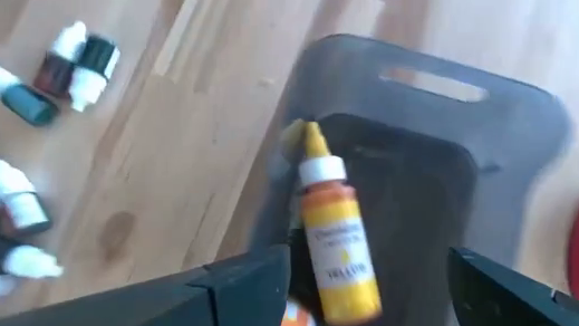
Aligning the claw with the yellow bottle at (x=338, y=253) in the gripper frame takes 1 cm to the left and 5 cm down.
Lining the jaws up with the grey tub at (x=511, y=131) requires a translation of 11 cm to the right and 1 cm up.
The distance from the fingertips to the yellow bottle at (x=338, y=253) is 10 cm.
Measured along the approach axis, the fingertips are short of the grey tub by 17 cm.
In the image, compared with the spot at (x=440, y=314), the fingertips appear higher.
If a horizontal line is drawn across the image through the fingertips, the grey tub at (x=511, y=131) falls above it.
